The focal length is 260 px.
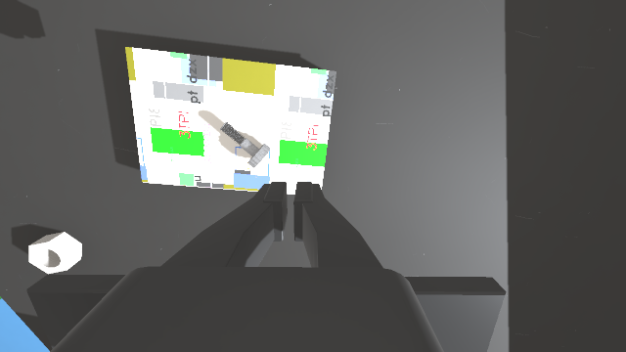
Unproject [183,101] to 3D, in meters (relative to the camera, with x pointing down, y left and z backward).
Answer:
(-0.067, 0.116, -0.231)

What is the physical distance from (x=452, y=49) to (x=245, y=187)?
24.2 centimetres

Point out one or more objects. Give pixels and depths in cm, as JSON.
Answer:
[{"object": "nut", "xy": [49, 258], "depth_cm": 29.5}, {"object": "book", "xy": [239, 97], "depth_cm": 23.2}, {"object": "bolt", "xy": [246, 145], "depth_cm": 23.0}]

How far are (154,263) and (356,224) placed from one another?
25.1cm

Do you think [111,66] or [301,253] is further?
[301,253]

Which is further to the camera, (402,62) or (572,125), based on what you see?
(572,125)

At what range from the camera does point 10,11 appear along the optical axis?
0.223 meters

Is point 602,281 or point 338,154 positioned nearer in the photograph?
point 338,154

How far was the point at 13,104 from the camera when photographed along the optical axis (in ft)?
0.813

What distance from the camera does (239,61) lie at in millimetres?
222

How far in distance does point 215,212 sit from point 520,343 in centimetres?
48.6

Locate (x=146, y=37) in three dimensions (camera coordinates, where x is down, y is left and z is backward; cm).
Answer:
(-12.5, 15.1, -23.4)

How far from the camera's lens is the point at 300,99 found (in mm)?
234

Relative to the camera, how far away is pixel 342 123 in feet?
0.877

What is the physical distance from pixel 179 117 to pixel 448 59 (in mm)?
261

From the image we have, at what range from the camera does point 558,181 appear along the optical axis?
30.1 cm

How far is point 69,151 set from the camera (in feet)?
0.870

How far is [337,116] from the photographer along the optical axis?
26.5 cm
